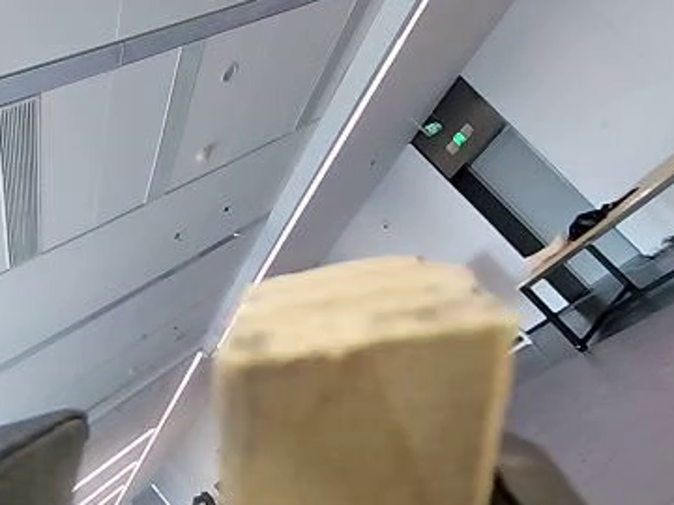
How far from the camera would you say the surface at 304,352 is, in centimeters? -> 5.9 centimeters
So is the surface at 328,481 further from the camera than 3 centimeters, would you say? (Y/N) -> Y
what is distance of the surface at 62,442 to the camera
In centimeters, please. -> 7.8 centimeters
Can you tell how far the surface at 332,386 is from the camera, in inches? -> 2.4 inches
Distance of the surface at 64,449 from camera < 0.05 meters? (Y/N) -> N
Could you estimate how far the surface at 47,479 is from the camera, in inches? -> 2.8 inches
